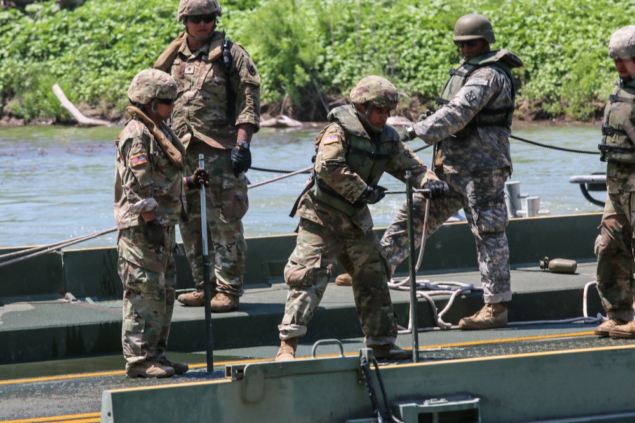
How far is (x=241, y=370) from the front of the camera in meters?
9.03

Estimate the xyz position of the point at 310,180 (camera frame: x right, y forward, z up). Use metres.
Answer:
(-0.04, 11.83, 0.18)

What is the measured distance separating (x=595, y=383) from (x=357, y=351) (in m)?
3.09

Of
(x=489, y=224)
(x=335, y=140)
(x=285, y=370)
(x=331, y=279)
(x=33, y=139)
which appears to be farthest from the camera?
(x=33, y=139)

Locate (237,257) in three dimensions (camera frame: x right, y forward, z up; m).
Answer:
(-0.53, 13.75, -0.31)

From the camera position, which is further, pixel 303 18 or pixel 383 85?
pixel 303 18

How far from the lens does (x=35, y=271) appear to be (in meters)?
14.8

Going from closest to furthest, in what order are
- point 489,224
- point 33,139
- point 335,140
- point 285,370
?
1. point 285,370
2. point 335,140
3. point 489,224
4. point 33,139

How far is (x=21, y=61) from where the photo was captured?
5425 centimetres

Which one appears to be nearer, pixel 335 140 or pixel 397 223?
pixel 335 140

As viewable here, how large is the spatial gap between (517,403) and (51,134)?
39.6 meters

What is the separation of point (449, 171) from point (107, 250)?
8.92ft

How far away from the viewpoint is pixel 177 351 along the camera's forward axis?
13.0 metres

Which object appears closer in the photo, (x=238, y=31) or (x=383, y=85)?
(x=383, y=85)

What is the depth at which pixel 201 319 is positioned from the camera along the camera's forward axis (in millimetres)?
13047

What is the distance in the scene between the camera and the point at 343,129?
11328 mm

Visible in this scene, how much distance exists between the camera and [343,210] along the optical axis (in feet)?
37.1

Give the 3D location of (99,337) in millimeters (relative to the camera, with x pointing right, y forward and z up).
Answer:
(-1365, 12945, -787)

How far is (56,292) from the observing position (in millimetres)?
14891

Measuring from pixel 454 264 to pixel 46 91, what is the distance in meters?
36.6

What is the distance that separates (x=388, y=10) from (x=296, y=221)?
1980cm

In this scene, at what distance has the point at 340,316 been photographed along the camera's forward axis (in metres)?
13.5

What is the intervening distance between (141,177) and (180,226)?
3013 millimetres
